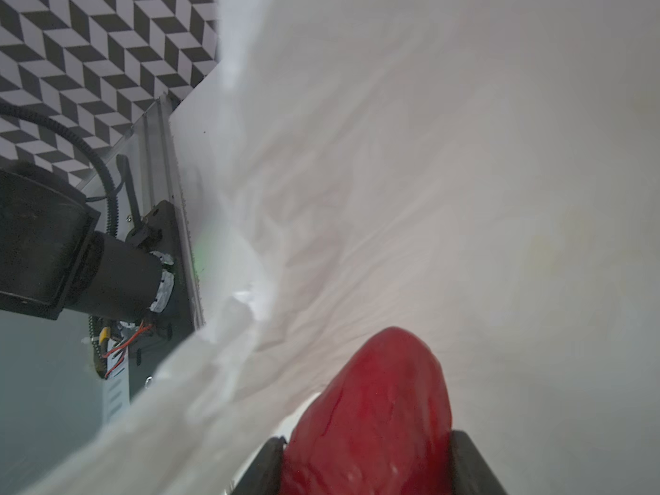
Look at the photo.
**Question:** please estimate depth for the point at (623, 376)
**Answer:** ~128 mm

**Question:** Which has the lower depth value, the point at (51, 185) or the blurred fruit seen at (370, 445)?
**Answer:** the blurred fruit seen at (370, 445)

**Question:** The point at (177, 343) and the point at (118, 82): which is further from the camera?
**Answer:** the point at (118, 82)

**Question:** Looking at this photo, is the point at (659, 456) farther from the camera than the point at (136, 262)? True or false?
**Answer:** false

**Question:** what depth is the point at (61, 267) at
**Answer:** ~193 mm

